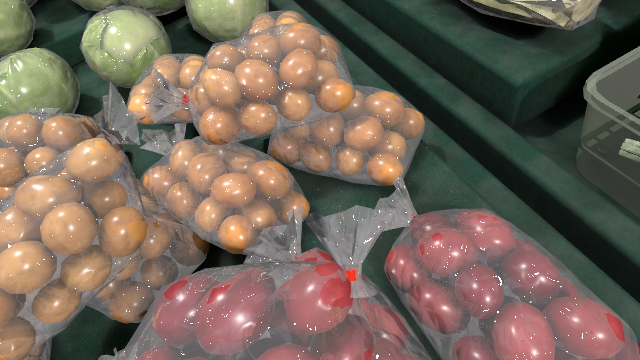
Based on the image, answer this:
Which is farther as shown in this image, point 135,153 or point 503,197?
point 135,153

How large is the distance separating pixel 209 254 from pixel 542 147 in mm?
446

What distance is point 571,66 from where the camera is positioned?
1.746 feet

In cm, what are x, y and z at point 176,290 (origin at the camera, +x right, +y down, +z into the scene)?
(-9.4, 7.2, 27.1)

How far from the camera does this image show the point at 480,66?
0.549 meters

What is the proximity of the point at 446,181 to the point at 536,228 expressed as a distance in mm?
106

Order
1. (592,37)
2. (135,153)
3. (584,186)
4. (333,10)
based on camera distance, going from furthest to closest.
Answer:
(333,10) → (135,153) → (592,37) → (584,186)

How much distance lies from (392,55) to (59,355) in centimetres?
60.1

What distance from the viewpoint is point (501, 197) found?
48.0 centimetres

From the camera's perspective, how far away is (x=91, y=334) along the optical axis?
445 mm

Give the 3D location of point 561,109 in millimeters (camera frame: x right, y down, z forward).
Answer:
(338, -99, 581)

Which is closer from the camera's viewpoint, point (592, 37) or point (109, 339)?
point (109, 339)

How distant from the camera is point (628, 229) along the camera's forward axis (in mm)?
430

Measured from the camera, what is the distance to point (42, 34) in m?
0.875

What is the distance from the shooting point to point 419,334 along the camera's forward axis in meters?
0.382

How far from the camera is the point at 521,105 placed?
53.6cm

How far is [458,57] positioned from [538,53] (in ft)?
0.329

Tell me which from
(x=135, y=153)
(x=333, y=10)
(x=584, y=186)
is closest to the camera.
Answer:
(x=584, y=186)

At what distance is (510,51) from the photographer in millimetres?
540

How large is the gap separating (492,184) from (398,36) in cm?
33.1

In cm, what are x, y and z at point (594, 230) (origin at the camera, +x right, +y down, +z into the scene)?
(29.3, 5.4, 44.3)

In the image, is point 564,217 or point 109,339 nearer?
point 109,339

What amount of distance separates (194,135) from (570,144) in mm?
516
